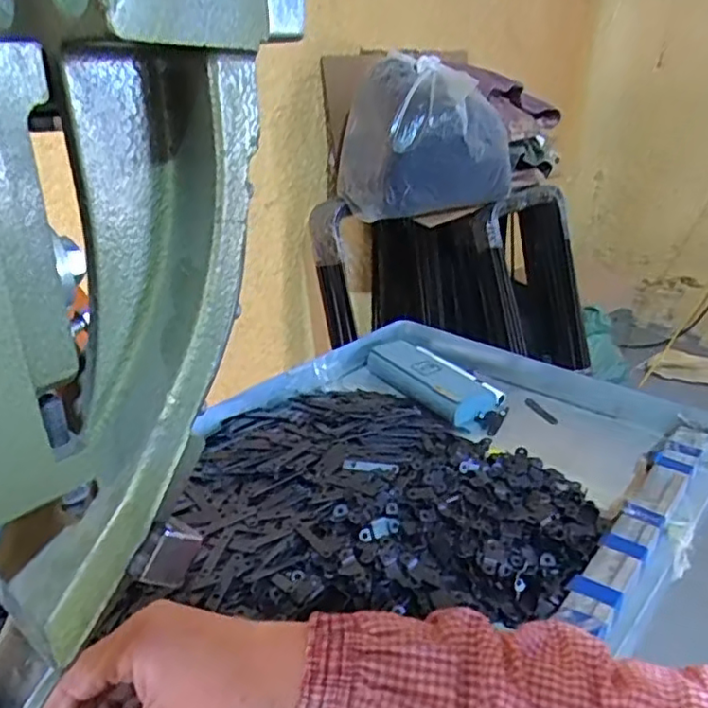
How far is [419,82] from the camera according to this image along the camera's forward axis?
1290 millimetres

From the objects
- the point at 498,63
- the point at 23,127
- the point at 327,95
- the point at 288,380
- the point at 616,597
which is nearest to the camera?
the point at 23,127

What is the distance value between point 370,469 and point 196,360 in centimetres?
36.5

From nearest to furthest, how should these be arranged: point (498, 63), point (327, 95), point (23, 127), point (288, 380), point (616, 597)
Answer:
1. point (23, 127)
2. point (616, 597)
3. point (288, 380)
4. point (327, 95)
5. point (498, 63)

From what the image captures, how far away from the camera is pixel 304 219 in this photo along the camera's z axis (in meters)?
1.570

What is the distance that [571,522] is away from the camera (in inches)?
20.13

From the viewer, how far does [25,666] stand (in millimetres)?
251

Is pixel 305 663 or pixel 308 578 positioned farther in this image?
pixel 308 578

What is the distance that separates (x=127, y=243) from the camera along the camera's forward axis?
0.228m

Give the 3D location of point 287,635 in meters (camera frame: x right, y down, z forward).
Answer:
(-0.033, 0.141, 0.323)

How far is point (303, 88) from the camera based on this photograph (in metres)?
1.448

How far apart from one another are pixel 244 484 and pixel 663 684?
0.350 m

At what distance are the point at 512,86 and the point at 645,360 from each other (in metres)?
1.331

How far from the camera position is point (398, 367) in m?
0.731

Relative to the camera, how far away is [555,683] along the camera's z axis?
12.42 inches

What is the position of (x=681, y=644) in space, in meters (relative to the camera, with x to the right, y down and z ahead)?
(0.752, 0.667, 1.481)

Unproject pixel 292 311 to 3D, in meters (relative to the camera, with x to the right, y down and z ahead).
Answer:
(-0.163, -0.112, 1.718)

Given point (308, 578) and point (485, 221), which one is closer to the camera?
point (308, 578)

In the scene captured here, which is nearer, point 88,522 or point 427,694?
point 88,522

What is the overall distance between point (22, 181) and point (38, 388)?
6.0cm

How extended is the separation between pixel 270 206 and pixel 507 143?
22.68 inches

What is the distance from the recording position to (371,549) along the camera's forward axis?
1.575 feet

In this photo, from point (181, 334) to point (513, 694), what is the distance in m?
0.222
